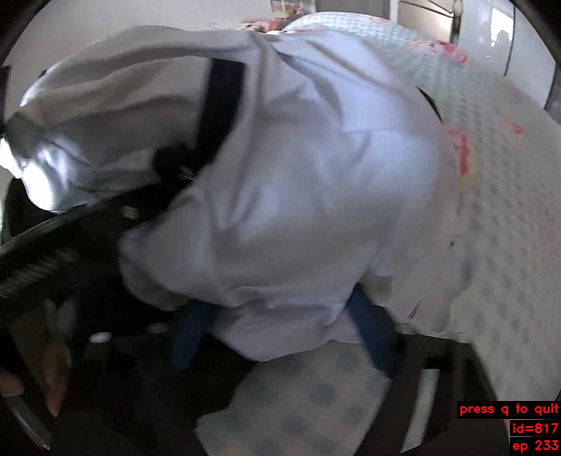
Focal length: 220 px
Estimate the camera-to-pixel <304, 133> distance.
9.7cm
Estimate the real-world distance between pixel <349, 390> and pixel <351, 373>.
1.2cm
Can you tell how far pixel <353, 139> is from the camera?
9.9cm
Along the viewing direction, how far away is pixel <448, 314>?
11.2cm
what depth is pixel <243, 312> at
9.8cm
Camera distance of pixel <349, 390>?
9.9cm
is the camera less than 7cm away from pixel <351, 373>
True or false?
false
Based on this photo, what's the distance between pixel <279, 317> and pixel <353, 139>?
9.5cm
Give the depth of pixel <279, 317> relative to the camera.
9.9cm
